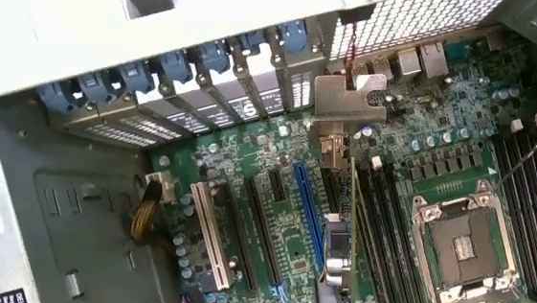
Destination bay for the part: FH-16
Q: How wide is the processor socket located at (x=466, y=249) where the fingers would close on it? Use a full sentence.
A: To fit around the processor socket located at (x=466, y=249), the fingers should spread 7.6 centimetres.
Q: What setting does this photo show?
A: It shows the inside of an open computer case with a circuit board in it.
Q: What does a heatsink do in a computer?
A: It draws heat away from parts.
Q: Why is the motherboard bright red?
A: The motherboard isn't red; it's green.
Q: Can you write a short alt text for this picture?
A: A view from above into an opened desktop computer, with a green motherboard, expansion slots and a row of blue clips.
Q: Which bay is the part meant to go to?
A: FH-16
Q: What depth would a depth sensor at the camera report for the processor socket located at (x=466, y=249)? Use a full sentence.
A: The distance from the camera to the processor socket located at (x=466, y=249) comes out to 30.8 centimetres.
